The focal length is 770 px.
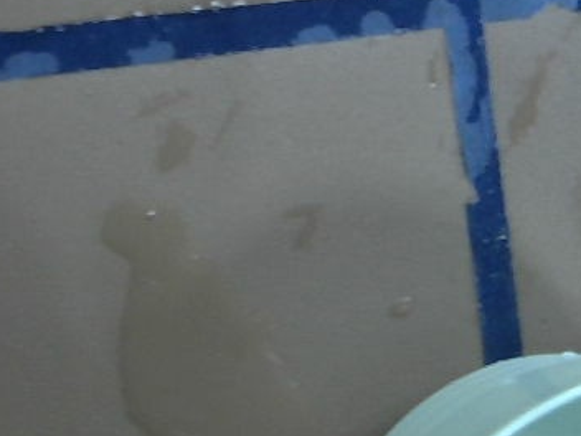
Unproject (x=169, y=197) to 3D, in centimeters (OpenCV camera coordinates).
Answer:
(-2.6, -0.4, 16.4)

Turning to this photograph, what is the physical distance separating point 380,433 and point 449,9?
0.099 meters

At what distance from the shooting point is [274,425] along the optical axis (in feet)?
0.563

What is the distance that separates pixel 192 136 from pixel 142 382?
0.054 m

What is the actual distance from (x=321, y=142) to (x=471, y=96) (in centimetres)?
3.8

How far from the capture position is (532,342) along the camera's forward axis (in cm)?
18.5

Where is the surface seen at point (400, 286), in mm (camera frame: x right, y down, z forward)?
(25, 16, 177)

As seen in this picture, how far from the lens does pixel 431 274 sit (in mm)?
179

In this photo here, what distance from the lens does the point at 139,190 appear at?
0.162 meters

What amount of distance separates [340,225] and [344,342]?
0.087 ft

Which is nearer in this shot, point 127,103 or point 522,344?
point 127,103

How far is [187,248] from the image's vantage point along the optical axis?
0.165 m

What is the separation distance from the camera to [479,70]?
0.179m

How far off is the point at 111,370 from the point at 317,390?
0.151 feet

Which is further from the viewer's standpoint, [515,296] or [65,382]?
[515,296]

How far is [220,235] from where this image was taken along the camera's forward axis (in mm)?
167

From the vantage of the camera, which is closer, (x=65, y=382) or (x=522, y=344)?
(x=65, y=382)

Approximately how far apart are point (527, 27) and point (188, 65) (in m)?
0.080

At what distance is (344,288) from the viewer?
174 millimetres

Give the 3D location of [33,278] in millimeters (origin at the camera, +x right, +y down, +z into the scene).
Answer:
(-53, 12, 158)

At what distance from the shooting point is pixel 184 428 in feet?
0.548
